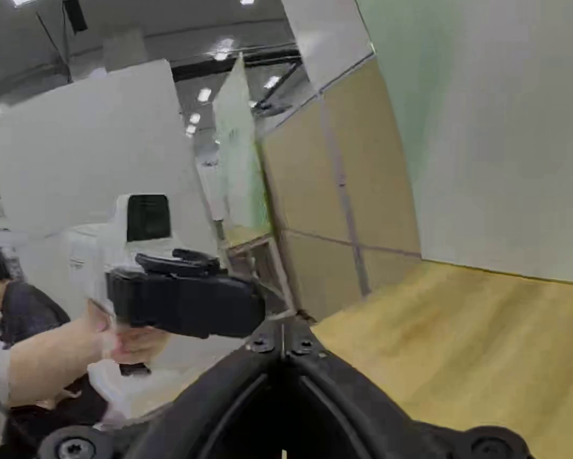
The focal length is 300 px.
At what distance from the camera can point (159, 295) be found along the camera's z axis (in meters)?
0.204

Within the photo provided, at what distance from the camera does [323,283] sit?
1735mm

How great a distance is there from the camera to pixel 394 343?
57.5 centimetres

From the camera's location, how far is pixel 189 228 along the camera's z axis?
1.670 m

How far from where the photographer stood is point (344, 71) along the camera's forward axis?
977 mm

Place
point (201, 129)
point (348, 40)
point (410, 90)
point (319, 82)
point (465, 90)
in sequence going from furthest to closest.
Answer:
1. point (201, 129)
2. point (319, 82)
3. point (348, 40)
4. point (410, 90)
5. point (465, 90)

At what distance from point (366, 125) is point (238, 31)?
7.087 meters

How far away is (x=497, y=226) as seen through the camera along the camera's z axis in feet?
2.039

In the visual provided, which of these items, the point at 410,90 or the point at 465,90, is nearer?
the point at 465,90

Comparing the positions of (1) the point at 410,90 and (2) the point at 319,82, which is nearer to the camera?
(1) the point at 410,90

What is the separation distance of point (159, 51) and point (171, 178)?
19.700 feet

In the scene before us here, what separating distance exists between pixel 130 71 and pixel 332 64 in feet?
3.923

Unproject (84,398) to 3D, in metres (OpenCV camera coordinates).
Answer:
(-0.719, 0.633, 0.833)

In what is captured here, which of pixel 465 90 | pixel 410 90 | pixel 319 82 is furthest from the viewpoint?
pixel 319 82

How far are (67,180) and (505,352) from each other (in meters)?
1.915

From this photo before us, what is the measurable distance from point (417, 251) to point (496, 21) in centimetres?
70.3

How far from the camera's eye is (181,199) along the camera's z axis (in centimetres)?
163.1

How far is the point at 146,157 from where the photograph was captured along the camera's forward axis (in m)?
1.528

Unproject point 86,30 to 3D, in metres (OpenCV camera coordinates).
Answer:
(-4.060, -3.851, 4.284)

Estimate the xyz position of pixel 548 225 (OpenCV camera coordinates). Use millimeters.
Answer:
(560, 9, 491)

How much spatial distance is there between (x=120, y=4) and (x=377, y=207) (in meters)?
6.162

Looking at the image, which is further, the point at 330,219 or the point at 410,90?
the point at 330,219

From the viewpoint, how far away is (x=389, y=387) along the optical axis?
46.1 centimetres
